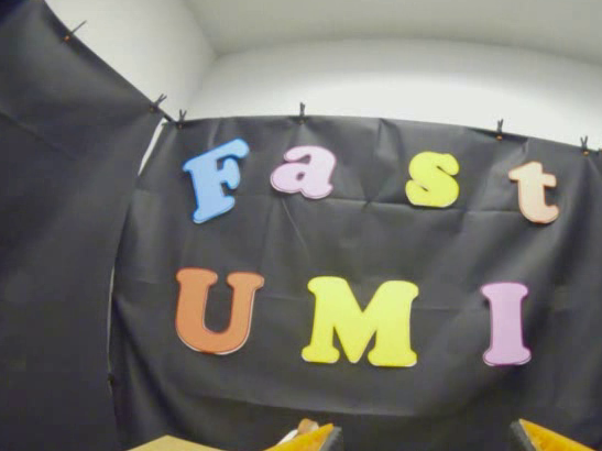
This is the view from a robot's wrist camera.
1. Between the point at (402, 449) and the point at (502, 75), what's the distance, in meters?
2.016 m
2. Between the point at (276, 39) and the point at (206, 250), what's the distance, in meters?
1.816 m
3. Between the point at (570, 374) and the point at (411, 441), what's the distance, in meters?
0.563 m
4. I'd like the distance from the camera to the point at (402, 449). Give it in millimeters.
815 mm
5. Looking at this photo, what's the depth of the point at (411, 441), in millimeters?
820 mm
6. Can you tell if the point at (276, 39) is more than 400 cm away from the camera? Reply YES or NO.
NO
